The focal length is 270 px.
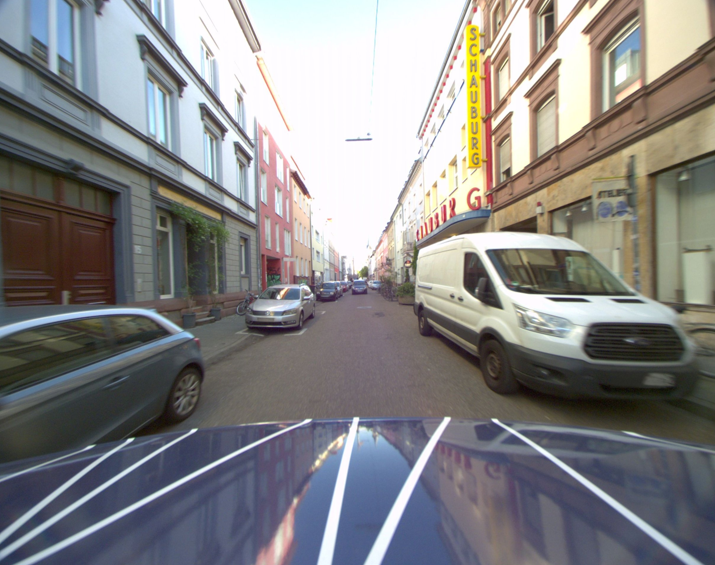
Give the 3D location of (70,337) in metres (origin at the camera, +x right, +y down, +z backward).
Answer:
(-2.35, 0.45, -2.21)

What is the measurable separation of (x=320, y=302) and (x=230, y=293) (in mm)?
9793

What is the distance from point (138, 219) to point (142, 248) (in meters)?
0.78

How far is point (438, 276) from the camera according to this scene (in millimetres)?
5908

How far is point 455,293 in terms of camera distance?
495 cm

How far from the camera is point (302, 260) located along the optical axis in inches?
1057

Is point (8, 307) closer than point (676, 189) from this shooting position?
Yes

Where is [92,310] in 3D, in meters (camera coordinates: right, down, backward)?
(-6.04, 0.63, -6.15)

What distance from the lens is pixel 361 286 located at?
99.1ft

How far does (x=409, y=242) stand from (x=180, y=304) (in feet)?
81.1

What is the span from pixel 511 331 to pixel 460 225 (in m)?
10.8

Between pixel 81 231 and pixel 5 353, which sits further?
pixel 81 231

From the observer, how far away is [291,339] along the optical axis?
809 cm

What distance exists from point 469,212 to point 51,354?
1363 centimetres

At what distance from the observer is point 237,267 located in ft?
41.9

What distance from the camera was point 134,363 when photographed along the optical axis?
2.57 m

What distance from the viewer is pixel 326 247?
154ft

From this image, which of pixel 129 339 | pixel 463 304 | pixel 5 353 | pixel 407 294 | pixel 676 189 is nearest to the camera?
pixel 5 353

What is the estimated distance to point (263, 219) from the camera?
1636cm

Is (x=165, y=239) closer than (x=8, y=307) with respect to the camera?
No

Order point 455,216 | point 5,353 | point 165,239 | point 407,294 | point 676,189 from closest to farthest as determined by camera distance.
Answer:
point 5,353 < point 676,189 < point 165,239 < point 455,216 < point 407,294

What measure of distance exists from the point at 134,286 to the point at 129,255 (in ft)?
2.60

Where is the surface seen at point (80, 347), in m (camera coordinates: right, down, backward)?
(-2.34, 0.55, -2.28)
